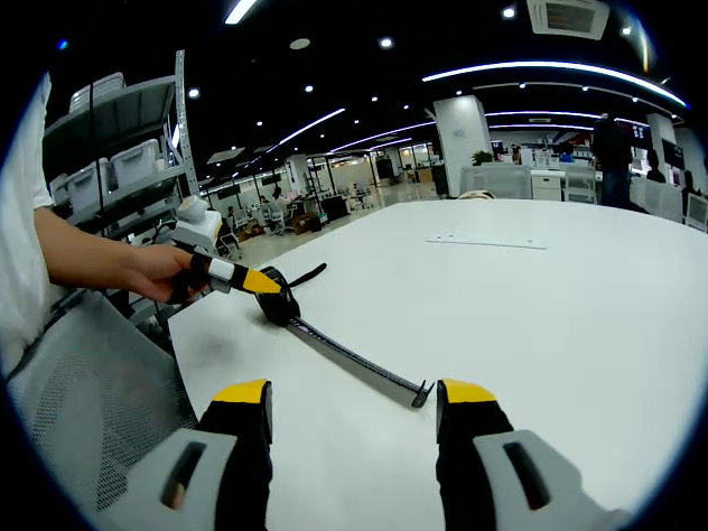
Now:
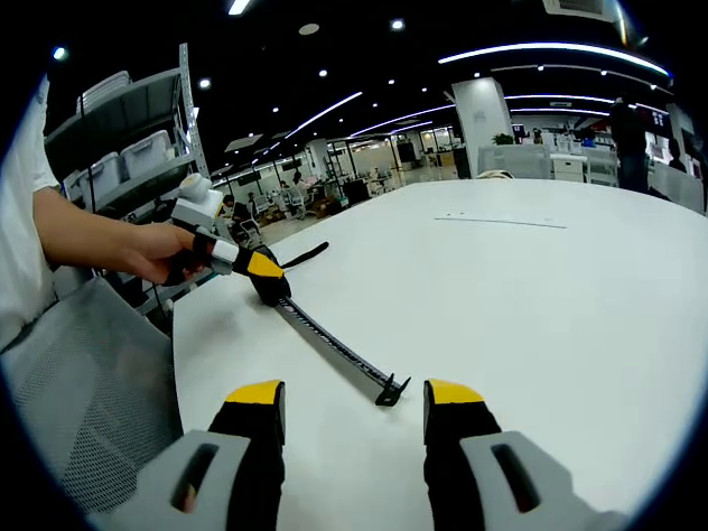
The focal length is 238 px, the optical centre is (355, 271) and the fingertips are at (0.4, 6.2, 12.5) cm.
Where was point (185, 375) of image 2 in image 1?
[196, 394]
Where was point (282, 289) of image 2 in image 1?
[293, 310]
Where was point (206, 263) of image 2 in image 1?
[208, 282]
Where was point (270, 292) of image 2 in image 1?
[278, 313]
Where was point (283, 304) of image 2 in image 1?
[295, 324]
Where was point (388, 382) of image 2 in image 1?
[419, 390]
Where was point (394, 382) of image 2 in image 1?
[424, 388]
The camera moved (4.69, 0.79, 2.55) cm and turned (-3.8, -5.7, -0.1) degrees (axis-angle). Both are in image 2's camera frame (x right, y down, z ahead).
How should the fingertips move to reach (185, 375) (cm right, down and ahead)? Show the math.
Same point in image 1: (196, 394)
Lens distortion: too large to triangulate
Depth ≈ 22.7 cm
Right of the camera ≈ -22.1 cm
Down from the camera ≈ 13.5 cm
Offset = (right, down, depth) - fingertips = (-22.1, 13.5, 22.7) - (0.4, 6.2, 12.5) = (-22.5, 7.3, 10.2) cm
Between the fingers? no
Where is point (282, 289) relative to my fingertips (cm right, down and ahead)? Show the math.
Same point in image 1: (293, 310)
Lens distortion: small
With the camera's turn undone = (293, 310) rotated by (3.8, 5.7, 0.1) degrees = (318, 293)
Shift in x = 318 - 282 = 36 px
Pixels from centre = 318 - 355 = -37 px
Depth = (focal length · move right - pixels from centre · move ahead) / shift = (238 · 4.69 - (-37) · 2.55) / 36 = (1116.22 - (-94.35)) / 36 = 1210.57 / 36 = 33.6 cm
Right of the camera ≈ -10.7 cm
Down from the camera ≈ 2.6 cm
Offset = (right, down, depth) - fingertips = (-10.7, 2.6, 33.6) - (0.4, 6.2, 12.5) = (-11.1, -3.6, 21.1) cm
Between the fingers? no
